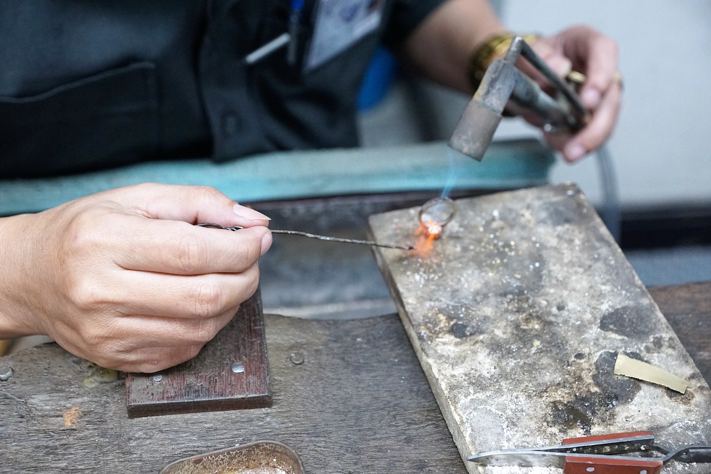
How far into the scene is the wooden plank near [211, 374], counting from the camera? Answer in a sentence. That's 45 cm.
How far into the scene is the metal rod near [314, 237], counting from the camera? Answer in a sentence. That's 47 cm.
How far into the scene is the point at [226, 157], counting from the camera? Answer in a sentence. That's 62 cm.
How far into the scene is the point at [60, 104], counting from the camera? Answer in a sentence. That's 56 cm.
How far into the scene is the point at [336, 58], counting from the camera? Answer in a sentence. That's 67 cm.
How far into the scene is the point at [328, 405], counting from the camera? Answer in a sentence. That's 45 cm.
